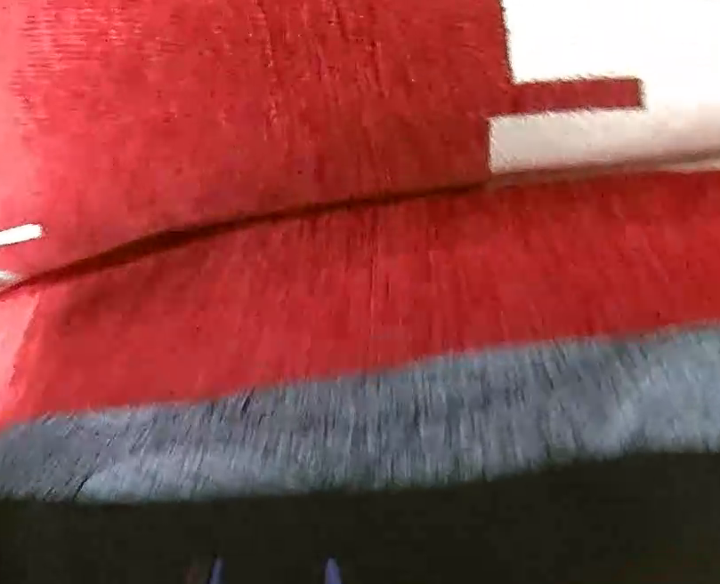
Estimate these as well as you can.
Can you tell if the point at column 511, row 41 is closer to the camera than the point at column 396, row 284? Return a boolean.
True
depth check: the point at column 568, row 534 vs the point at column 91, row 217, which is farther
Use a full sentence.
Of the two, the point at column 568, row 534 and the point at column 91, row 217, the farther is the point at column 91, row 217.
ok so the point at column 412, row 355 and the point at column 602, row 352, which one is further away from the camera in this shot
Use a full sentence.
Depth comparison of the point at column 412, row 355 and the point at column 602, row 352: the farther is the point at column 412, row 355.
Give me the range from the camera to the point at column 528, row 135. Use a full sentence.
The depth of the point at column 528, row 135 is 17.8 cm.
